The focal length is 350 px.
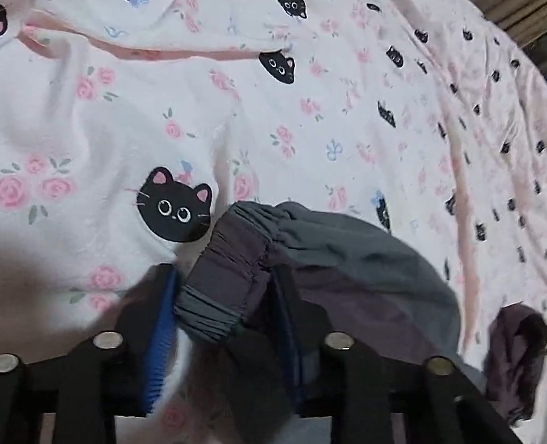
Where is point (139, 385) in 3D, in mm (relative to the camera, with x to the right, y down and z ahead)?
(-28, 37, 66)

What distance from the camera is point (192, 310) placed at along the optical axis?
10.8 centimetres

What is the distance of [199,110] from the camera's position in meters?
0.15

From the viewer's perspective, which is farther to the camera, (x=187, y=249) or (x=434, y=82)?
(x=434, y=82)

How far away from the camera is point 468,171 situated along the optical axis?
468 mm

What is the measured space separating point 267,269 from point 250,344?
2.7 centimetres

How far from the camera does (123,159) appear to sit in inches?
4.56

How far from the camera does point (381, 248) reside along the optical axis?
0.15 metres

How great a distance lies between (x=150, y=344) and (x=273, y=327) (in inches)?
1.55

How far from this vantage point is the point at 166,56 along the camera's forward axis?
148 mm

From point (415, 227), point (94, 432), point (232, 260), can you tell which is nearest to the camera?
point (94, 432)

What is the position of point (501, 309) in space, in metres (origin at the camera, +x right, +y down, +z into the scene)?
(0.329, 0.130, 0.409)

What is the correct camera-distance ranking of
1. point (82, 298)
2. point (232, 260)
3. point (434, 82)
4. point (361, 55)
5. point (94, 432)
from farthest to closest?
point (434, 82) > point (361, 55) > point (232, 260) > point (82, 298) > point (94, 432)

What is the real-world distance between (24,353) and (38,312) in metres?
0.01

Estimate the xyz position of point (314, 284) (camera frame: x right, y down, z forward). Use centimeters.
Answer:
(1.7, 2.5, 13.9)

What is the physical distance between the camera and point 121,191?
11.3 centimetres

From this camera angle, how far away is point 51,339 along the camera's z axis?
0.09 metres

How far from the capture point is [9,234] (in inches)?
3.30

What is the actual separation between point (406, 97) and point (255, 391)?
0.37m

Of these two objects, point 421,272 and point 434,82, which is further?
point 434,82

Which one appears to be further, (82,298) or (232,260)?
(232,260)

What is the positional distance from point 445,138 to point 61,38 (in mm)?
472

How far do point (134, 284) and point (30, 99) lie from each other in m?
0.07
